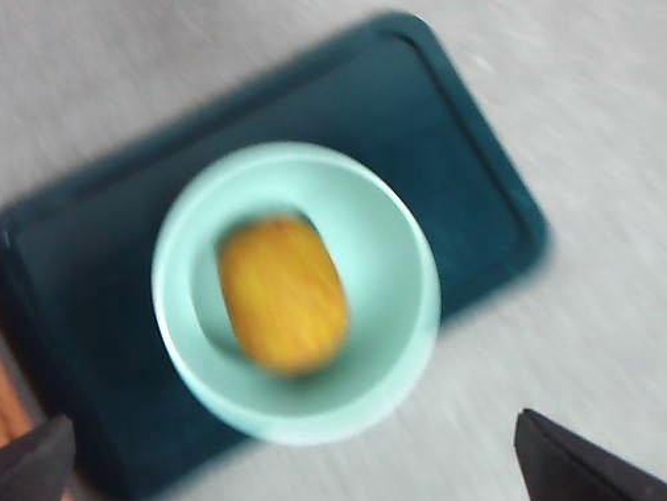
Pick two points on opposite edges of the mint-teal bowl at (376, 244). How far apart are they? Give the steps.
Actual size: about 12.4 cm
Edge pixels: (170, 355), (421, 229)
Size in the image = sqrt((421 - 170)^2 + (355 - 229)^2) = 281 px
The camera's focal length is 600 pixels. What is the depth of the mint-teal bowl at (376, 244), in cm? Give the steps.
Depth = focal length * actual size / size in the image = 600 * 12.4 / 281 = 26.5 cm
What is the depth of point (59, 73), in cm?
32.6
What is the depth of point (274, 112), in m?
0.328
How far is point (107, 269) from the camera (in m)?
0.311
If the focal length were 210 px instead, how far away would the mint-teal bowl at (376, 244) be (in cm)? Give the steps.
Depth = focal length * actual size / size in the image = 210 * 12.4 / 281 = 9.3 cm
